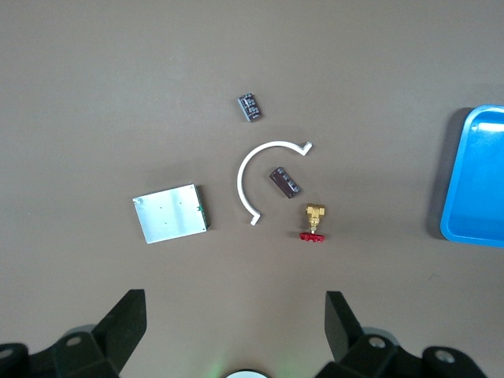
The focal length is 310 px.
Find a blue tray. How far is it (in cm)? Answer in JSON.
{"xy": [476, 189], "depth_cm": 60.4}
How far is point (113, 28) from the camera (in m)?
0.583
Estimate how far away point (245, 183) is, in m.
0.628
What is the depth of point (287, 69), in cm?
58.2
